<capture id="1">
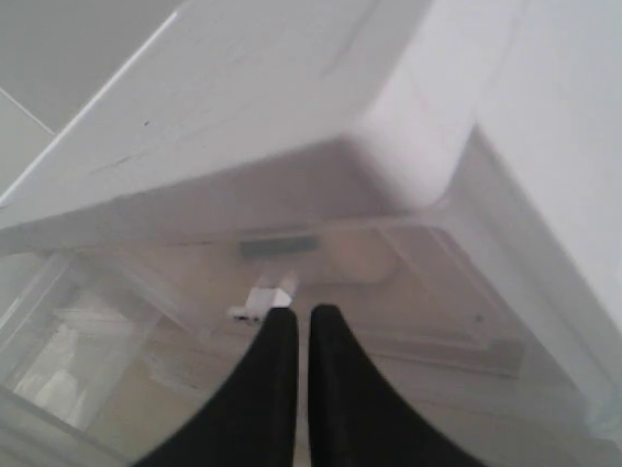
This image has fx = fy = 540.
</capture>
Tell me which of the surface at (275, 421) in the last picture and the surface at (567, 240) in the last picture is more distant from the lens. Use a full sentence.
As for the surface at (275, 421) in the last picture and the surface at (567, 240) in the last picture, the farther away is the surface at (567, 240) in the last picture.
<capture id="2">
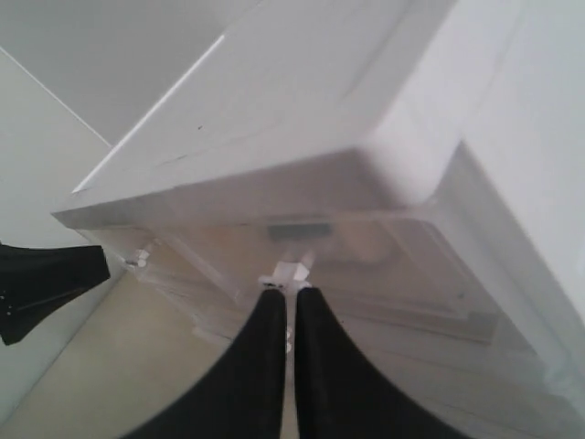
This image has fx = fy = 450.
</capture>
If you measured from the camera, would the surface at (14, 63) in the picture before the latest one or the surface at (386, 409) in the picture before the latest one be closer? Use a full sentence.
In the depth comparison of the surface at (14, 63) in the picture before the latest one and the surface at (386, 409) in the picture before the latest one, the closer one is the surface at (386, 409) in the picture before the latest one.
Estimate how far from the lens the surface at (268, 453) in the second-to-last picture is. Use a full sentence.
The scene depth at the surface at (268, 453) in the second-to-last picture is 6.8 cm.
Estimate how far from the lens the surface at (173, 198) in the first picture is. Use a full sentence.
From the lens, the surface at (173, 198) in the first picture is about 12.8 cm away.
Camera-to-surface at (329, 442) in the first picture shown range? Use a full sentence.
The camera is separated from the surface at (329, 442) in the first picture shown by 7.3 cm.
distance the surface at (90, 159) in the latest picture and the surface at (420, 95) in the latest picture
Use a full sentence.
From the surface at (90, 159) in the latest picture to the surface at (420, 95) in the latest picture it is 92.6 cm.
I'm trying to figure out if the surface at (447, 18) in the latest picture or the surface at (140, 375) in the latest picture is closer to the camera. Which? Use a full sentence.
Of the surface at (140, 375) in the latest picture and the surface at (447, 18) in the latest picture, the one nearer the lens is the surface at (447, 18) in the latest picture.
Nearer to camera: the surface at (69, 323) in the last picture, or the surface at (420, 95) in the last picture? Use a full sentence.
Of the surface at (69, 323) in the last picture and the surface at (420, 95) in the last picture, the one in front from the camera's view is the surface at (420, 95) in the last picture.
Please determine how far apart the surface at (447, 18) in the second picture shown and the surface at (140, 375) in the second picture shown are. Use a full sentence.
The direct distance between the surface at (447, 18) in the second picture shown and the surface at (140, 375) in the second picture shown works out to 60.6 cm.
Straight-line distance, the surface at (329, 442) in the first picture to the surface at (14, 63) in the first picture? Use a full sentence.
Taking depth into account, the surface at (329, 442) in the first picture and the surface at (14, 63) in the first picture are 82.7 cm apart.
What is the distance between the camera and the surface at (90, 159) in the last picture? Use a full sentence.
The scene depth at the surface at (90, 159) in the last picture is 91.0 cm.
